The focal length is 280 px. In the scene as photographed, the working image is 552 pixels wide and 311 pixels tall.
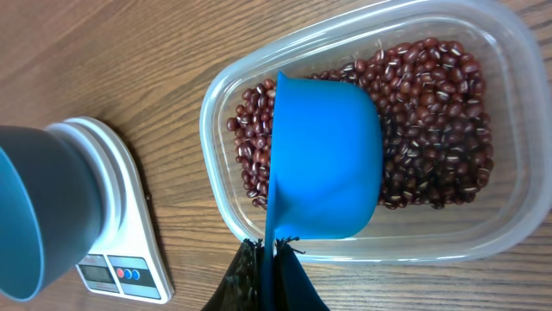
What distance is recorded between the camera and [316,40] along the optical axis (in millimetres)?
130

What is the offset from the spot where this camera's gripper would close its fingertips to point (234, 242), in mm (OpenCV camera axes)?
(-37, 49, 172)

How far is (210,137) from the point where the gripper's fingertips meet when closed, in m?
0.092

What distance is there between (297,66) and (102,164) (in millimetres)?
225

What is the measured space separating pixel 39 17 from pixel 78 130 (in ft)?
0.579

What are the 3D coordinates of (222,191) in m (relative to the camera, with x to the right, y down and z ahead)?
(-0.031, 0.023, 0.170)

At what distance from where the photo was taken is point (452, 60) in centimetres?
13.3

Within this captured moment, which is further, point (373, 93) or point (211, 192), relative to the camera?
point (211, 192)

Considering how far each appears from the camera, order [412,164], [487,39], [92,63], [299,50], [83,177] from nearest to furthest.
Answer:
[487,39] → [299,50] → [412,164] → [83,177] → [92,63]

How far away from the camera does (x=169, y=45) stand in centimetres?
25.8

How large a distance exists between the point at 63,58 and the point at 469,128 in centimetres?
41.1

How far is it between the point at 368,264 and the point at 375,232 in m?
0.028

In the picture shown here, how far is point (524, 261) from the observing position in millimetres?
169

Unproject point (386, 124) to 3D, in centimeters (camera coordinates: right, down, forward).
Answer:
(6.5, -1.7, 15.9)

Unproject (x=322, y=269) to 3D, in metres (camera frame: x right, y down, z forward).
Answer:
(0.040, 0.095, 0.232)

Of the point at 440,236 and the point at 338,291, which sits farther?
the point at 338,291

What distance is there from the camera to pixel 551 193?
0.103m

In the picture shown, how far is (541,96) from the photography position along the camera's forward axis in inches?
3.90

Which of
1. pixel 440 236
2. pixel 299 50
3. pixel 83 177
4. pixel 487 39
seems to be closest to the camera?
pixel 487 39

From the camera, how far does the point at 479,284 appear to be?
0.597 ft

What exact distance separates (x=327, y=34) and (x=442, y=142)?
82mm

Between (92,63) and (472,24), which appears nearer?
(472,24)

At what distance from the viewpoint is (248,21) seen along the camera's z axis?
0.219 m

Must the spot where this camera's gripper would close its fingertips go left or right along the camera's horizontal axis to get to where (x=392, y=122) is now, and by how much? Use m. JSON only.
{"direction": "right", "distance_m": 0.067}

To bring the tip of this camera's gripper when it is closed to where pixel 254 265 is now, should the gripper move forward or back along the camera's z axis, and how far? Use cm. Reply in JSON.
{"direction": "back", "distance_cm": 2.2}

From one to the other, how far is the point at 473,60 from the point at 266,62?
97mm

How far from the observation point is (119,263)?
32.3 cm
